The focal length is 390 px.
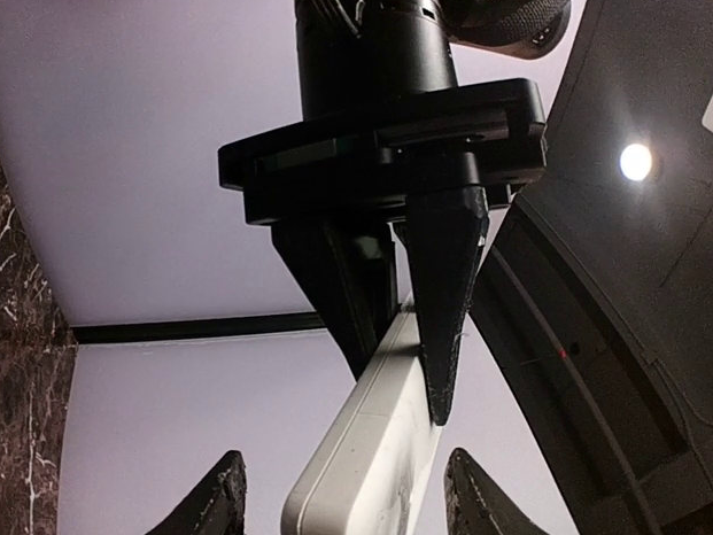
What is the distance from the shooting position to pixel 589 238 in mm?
2387

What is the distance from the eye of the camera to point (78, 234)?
56.1 centimetres

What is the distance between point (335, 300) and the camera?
0.372 ft

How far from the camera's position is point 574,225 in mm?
2519

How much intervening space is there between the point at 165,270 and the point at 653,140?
258.1cm

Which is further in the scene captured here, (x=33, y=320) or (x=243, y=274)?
(x=243, y=274)

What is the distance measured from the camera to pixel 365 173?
0.334 feet

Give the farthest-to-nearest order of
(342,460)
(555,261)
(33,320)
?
(555,261)
(33,320)
(342,460)

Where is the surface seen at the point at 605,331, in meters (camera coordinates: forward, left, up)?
(2.180, -1.617, -0.408)

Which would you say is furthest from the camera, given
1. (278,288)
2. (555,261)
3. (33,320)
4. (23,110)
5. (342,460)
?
(555,261)

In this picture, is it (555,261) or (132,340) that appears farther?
(555,261)

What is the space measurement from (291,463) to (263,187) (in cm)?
65.3

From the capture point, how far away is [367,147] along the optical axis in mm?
101

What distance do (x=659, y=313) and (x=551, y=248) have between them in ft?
3.321

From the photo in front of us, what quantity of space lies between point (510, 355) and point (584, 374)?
2.199ft

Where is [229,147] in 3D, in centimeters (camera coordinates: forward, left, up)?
(11.5, 4.0, 3.8)

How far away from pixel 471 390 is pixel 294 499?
2.654 feet

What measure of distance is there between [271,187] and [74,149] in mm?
551

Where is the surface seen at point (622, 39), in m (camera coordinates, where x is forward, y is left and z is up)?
(1.915, -1.798, 1.521)

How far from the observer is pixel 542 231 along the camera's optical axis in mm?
2795

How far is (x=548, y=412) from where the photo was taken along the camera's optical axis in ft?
8.134

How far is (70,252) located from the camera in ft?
1.893

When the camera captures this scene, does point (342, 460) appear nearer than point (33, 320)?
Yes
